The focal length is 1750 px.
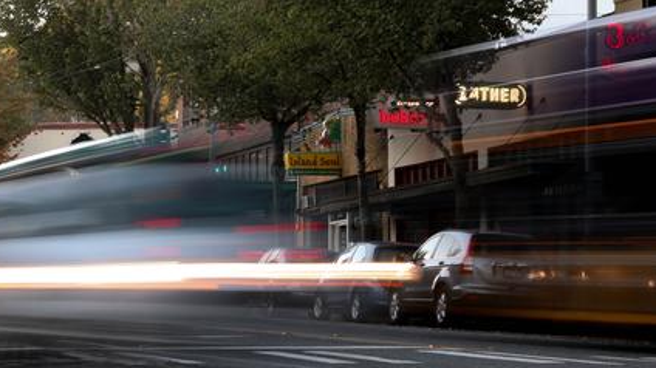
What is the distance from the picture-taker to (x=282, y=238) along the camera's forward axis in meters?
22.9

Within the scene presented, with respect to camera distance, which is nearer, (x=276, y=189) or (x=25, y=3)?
(x=276, y=189)

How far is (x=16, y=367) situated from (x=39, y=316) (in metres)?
2.04

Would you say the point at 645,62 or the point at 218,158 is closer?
the point at 645,62

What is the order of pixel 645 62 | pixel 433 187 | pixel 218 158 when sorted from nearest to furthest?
pixel 645 62
pixel 218 158
pixel 433 187

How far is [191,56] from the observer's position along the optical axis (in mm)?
49042

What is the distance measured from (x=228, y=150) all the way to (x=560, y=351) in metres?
8.49

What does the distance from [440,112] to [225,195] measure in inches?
163

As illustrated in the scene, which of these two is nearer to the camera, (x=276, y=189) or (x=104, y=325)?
(x=104, y=325)

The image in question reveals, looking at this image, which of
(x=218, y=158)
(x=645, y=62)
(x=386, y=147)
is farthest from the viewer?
(x=386, y=147)

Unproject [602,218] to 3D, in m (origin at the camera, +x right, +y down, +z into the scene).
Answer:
(2.90, 0.37, 18.38)

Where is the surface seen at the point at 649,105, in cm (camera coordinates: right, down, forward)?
(330, -80, 1791)

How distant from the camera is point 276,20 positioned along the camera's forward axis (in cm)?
4096

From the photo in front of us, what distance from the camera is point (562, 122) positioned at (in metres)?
18.7

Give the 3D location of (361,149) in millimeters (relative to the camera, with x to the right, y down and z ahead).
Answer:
(823, -861, 43142)

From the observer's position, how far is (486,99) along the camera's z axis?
2020 cm

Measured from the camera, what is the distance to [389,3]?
37.0 metres

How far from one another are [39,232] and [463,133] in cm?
522

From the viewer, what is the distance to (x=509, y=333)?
27.5 metres

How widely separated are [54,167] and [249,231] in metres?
2.51

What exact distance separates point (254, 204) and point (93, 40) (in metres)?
37.2

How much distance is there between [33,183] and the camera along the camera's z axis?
2055cm

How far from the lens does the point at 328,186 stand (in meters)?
58.2
